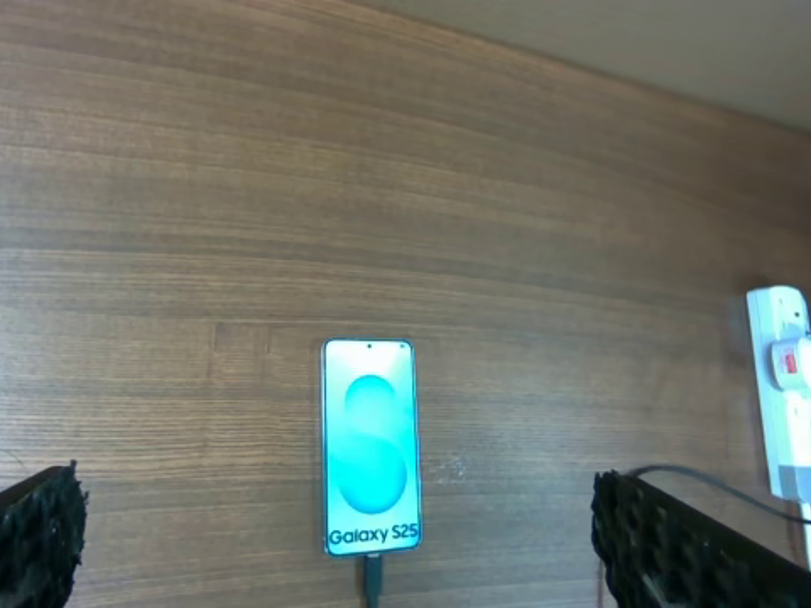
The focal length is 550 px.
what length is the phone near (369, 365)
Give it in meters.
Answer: Around 0.144 m.
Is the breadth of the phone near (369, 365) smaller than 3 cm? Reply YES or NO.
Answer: NO.
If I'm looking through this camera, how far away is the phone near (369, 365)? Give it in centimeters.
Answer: Around 39.4 cm.
